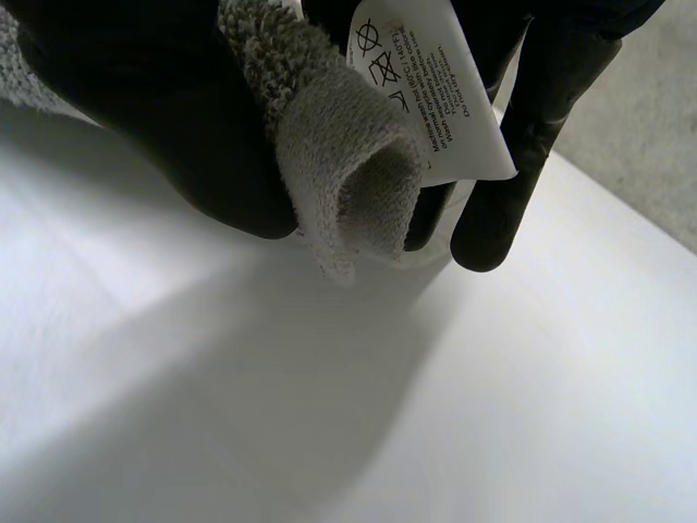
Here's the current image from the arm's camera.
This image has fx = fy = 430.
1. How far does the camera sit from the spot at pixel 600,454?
10.8in
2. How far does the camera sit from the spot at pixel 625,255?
17.0in
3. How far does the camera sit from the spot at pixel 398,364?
10.3in
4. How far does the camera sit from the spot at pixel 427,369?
10.5in
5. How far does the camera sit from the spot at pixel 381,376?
10.0in
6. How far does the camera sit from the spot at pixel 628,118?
19.3in
